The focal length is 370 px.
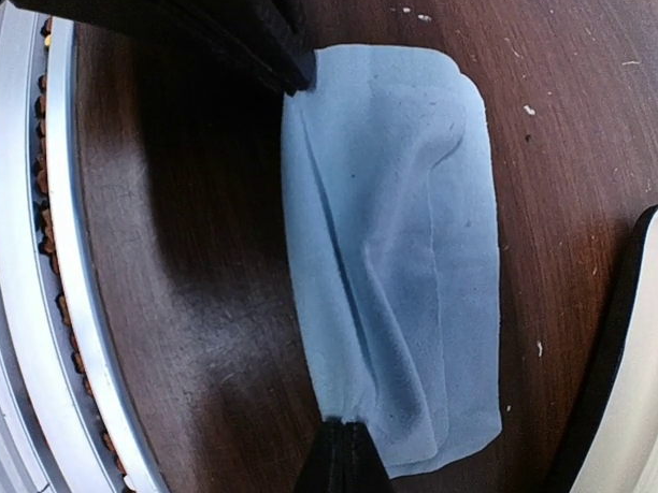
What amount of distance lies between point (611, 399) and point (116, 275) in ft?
0.54

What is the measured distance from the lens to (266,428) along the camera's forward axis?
9.9cm

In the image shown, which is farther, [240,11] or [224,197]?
[224,197]

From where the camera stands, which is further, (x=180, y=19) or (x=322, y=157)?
(x=322, y=157)

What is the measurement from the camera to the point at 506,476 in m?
0.11

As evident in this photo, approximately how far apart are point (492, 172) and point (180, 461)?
0.14 metres

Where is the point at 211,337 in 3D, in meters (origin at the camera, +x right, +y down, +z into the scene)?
(-0.034, 0.026, 0.099)

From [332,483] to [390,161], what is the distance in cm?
8.1

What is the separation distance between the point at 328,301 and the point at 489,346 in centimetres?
5.6

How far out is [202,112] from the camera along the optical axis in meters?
0.10

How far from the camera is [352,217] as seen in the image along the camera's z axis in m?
0.10

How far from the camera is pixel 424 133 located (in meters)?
0.10

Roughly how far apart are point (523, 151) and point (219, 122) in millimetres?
100

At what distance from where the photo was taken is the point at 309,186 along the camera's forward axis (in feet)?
0.32

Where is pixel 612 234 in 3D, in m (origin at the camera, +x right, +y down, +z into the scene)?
(0.113, -0.004, 0.115)

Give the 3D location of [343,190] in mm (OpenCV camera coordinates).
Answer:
(4, -15, 100)

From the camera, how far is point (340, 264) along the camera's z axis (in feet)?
0.33

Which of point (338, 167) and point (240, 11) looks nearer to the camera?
point (240, 11)

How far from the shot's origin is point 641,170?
0.12 m

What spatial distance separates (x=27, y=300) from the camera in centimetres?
9.1

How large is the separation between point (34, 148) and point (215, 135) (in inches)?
2.84
